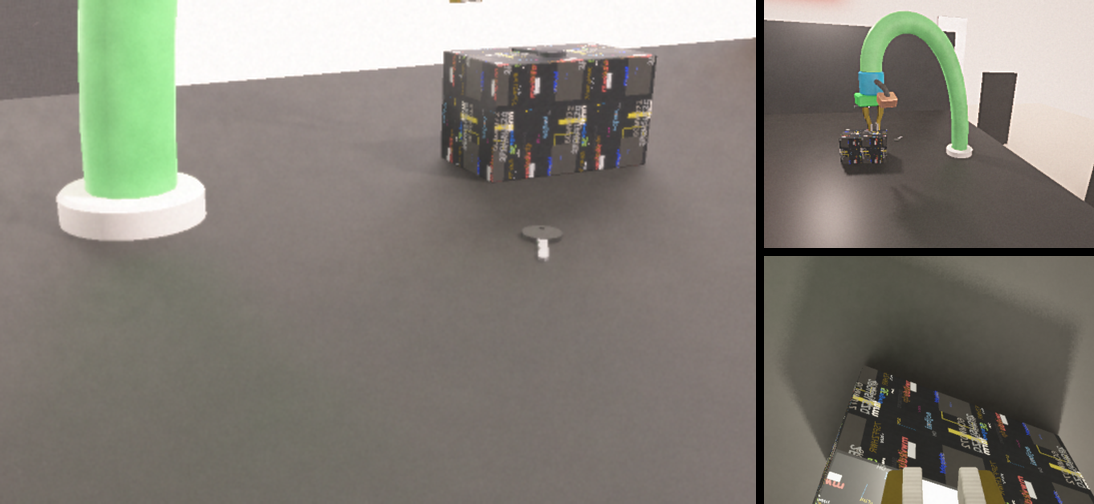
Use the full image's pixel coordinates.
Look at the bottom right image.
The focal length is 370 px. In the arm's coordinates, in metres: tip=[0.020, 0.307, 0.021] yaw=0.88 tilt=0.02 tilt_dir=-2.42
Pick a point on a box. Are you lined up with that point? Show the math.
Box: at (941, 446)
Going straight down, the gripper lands at: (929, 344)
Offset right in the picture ≈ 0.006 m
Offset up in the picture ≈ -0.032 m
Picture right, in the arm's axes = (cos(yaw), sin(yaw)) = (cos(0.88), sin(0.88)) = (0.637, 0.771)
Picture up, in the arm's axes = (-sin(yaw), cos(yaw)) = (-0.771, 0.637)
Move = offset right × picture right + offset up × picture up = 0.006 × (0.637, 0.771) + (-0.032) × (-0.771, 0.637) = (0.028, -0.016) m
Target = tip + move = (0.020, 0.307) + (0.028, -0.016) = (0.048, 0.291) m
Distance to move = √(0.028² + (-0.016)²) = 0.032 m
Lined up (within 0.02 m)? 0.032 ≥ 0.02, so no
